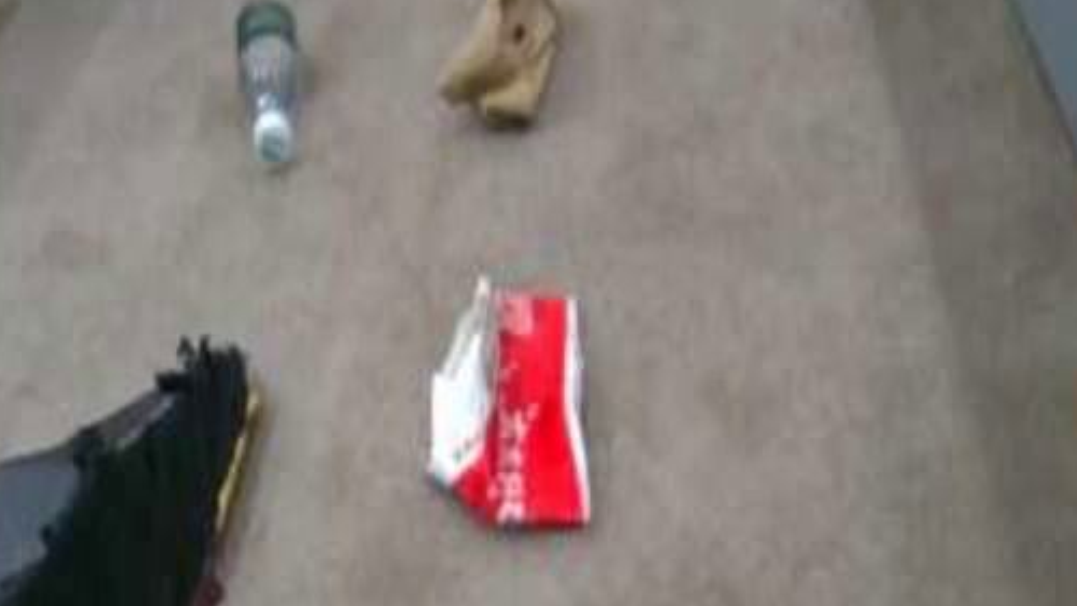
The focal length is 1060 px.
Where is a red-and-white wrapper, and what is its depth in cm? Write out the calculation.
Position in the image: (509, 406)
Endpoints: (509, 290), (509, 527)
Size in pixels = 527 - 290 = 237 px
Physical size ≈ 15.9 cm
Depth = focal length · physical size / size in pixels = 1060 · 15.9 / 237 = 71.1 cm
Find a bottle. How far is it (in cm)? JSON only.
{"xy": [268, 76], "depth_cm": 95.1}
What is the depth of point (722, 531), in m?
0.61
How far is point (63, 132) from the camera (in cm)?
105.2
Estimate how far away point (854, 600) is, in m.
0.56
